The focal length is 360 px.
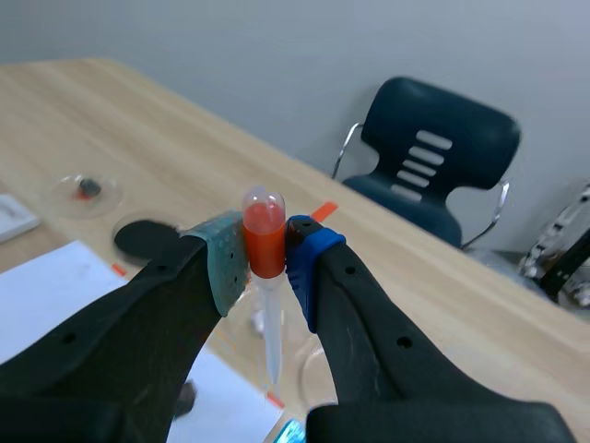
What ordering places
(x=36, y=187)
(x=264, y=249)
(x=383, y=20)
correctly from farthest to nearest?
(x=383, y=20) → (x=36, y=187) → (x=264, y=249)

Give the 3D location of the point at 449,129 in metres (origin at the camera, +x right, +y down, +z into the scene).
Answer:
(0.449, -0.272, 1.084)

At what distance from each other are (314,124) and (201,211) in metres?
0.85

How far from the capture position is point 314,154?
1.34 metres

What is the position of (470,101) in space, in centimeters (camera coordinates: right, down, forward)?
(50.2, -34.8, 105.8)

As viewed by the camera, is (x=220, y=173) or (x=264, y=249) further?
(x=220, y=173)

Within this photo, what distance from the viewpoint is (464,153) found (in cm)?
109.8

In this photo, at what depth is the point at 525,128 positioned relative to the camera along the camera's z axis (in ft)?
4.03

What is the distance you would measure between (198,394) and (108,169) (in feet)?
1.19

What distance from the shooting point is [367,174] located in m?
1.31

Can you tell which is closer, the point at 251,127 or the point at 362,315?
the point at 362,315

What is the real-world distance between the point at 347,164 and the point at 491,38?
0.59 metres

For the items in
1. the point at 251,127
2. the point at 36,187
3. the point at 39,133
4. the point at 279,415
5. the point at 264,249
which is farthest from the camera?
the point at 251,127

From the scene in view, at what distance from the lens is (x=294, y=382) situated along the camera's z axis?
350mm

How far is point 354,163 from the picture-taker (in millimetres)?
1347

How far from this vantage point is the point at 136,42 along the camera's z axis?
3.497ft

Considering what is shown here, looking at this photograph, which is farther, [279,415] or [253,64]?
[253,64]

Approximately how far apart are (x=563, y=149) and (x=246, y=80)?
114.4 centimetres

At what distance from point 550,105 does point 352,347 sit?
1421mm

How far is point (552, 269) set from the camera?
5.333 feet

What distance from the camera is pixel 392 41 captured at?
3.540ft

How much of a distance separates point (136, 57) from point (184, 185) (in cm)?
79.1

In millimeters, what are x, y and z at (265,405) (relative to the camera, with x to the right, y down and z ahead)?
(-33, 169, 326)
